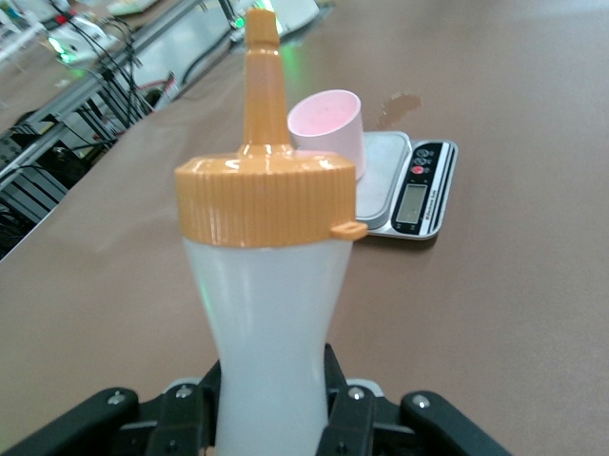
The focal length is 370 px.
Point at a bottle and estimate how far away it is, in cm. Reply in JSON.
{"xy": [269, 227], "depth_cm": 8.5}
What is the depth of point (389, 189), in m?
0.398
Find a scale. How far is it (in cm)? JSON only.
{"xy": [404, 182], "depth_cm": 41.3}
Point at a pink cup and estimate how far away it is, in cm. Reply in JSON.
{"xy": [324, 123], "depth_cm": 36.3}
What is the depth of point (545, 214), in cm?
35.7
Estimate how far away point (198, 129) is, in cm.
69.8
